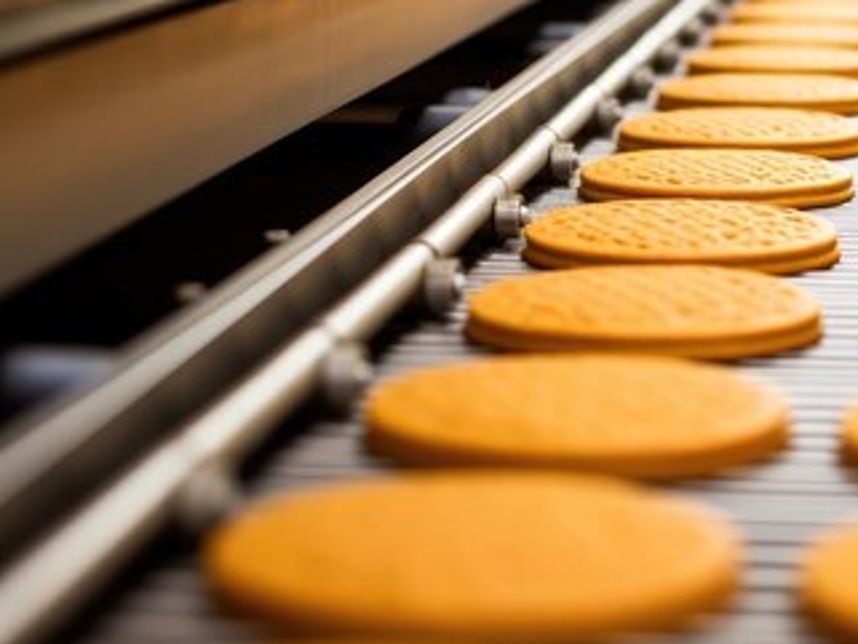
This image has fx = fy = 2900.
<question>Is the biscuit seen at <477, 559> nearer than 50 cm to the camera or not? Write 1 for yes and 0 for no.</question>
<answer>1</answer>
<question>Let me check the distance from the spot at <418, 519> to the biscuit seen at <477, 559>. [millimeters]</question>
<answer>It comes to 17 mm.</answer>
